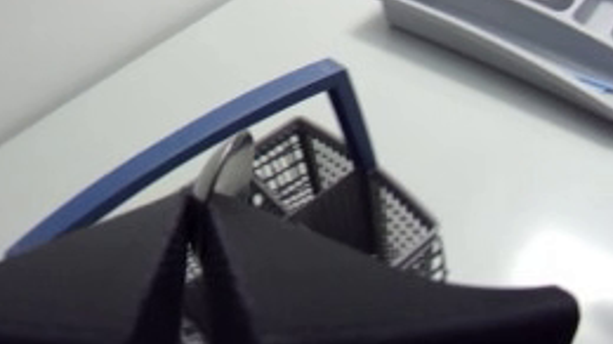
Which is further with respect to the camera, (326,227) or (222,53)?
(222,53)

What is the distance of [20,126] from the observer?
0.671m

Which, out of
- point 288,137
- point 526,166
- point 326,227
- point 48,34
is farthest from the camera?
point 48,34

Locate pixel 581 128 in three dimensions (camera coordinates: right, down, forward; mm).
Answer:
(275, -30, 483)

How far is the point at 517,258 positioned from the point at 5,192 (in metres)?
0.562

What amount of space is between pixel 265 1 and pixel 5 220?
48.0cm

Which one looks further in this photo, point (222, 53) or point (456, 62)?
point (222, 53)

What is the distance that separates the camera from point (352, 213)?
0.375m

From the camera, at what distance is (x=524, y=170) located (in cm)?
46.8

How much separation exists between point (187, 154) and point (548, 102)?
410 mm

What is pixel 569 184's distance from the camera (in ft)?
1.461

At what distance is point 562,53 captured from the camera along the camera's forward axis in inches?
21.61

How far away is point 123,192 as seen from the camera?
0.797 ft

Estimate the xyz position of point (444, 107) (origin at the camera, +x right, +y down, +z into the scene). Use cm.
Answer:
(14.5, -6.3, 54.4)

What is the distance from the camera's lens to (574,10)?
53.0 centimetres

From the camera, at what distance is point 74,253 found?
0.210ft

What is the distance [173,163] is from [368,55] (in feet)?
1.390

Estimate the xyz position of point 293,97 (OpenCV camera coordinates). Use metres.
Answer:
(-0.007, -0.038, 0.274)

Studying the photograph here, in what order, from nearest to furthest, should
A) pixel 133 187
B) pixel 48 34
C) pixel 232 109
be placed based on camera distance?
pixel 133 187, pixel 232 109, pixel 48 34

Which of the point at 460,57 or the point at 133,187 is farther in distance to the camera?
the point at 460,57

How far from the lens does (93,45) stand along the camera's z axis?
0.688 metres

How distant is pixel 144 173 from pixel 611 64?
1.620 ft

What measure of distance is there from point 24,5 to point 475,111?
0.559 metres
